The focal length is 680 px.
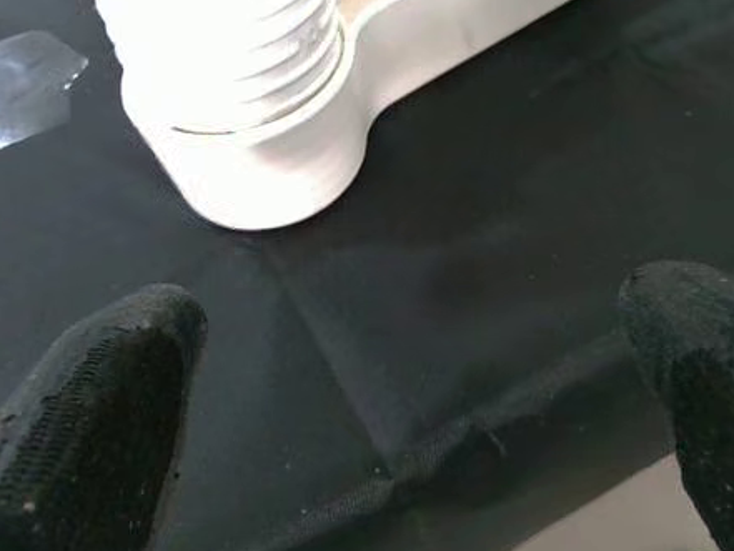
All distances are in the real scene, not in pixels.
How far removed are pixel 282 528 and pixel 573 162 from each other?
0.449ft

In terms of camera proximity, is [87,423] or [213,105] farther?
[213,105]

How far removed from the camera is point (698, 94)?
218mm

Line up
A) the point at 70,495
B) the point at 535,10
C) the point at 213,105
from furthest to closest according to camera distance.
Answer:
the point at 535,10 > the point at 213,105 > the point at 70,495

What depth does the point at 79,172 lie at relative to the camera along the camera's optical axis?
0.247 m

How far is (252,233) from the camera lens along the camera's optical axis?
21.5 cm

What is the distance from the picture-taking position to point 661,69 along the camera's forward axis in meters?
0.224

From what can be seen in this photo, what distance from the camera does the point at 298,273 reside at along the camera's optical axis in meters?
0.204

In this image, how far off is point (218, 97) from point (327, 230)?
5.9 cm

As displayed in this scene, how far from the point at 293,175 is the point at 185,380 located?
0.115 m

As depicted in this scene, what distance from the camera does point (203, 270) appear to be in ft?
0.693

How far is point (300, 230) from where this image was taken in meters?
0.213

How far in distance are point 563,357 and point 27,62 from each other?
0.837ft

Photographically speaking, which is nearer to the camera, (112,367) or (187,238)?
(112,367)

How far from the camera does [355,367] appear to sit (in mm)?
188

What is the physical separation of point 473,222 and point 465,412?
58 mm

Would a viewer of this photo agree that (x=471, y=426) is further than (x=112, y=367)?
Yes

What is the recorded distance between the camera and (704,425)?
7.9 centimetres

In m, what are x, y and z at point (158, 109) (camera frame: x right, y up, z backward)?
(-0.056, 0.045, -0.178)

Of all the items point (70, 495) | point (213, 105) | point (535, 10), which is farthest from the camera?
point (535, 10)

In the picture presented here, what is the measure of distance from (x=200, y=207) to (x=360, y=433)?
0.288ft

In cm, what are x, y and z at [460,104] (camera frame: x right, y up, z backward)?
(3.2, 5.9, -22.8)

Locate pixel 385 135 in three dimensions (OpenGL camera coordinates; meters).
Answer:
(0.006, 0.048, -0.227)
